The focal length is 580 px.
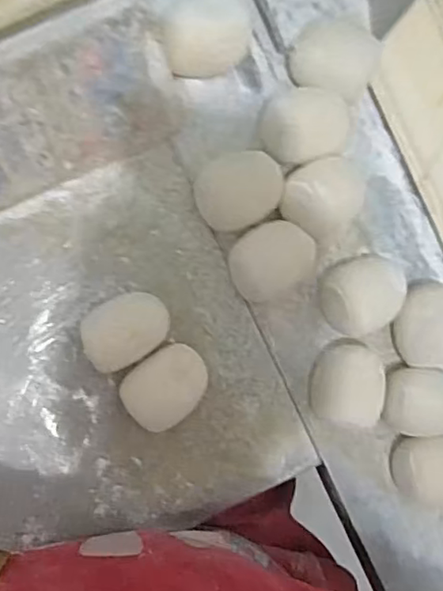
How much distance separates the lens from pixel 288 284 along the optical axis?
47.3 cm

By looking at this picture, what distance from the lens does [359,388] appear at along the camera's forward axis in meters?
0.46

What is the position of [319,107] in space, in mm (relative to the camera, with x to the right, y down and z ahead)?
(71, -136, 474)

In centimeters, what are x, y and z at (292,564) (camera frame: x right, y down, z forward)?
(6.3, 24.0, 49.5)

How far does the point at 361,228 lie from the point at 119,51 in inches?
8.99

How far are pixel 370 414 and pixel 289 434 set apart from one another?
67 mm

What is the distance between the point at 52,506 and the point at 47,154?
275 millimetres

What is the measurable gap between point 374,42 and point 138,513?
40.3cm

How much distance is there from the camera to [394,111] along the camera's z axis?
0.51 metres

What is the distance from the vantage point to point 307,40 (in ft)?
1.54

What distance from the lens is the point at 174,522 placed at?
18.12 inches

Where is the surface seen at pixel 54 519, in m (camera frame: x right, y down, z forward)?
(-0.138, 0.185, 0.446)

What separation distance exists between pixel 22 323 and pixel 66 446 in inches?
4.15

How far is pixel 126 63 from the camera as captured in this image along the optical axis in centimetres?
42.4

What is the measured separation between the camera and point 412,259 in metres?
0.51

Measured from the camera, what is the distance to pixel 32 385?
17.88 inches

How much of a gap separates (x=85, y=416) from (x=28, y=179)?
7.39 inches

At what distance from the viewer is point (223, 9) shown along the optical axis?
454mm
